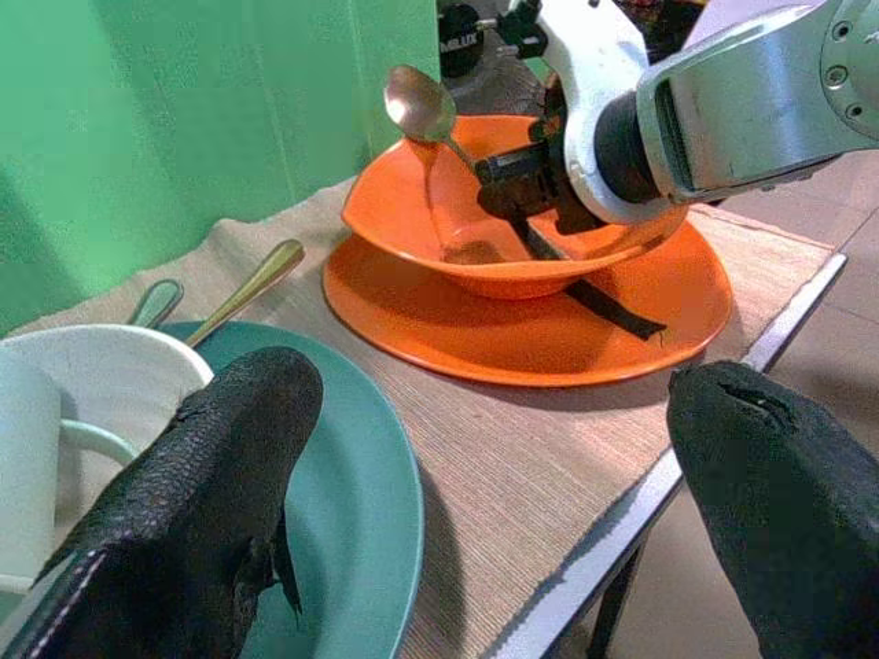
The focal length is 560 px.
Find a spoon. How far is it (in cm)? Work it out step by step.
Location: (419, 107)
Edges: (421, 142), (447, 92)
Size in the image = sqrt((447 - 421)^2 + (142 - 92)^2) = 56 px
Actual size ≈ 3.6 cm
Distance from the camera = focal length * actual size / size in the image = 560 * 3.6 / 56 = 36.0 cm
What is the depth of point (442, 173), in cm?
34.6
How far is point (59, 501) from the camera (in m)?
0.185
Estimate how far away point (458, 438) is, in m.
0.238
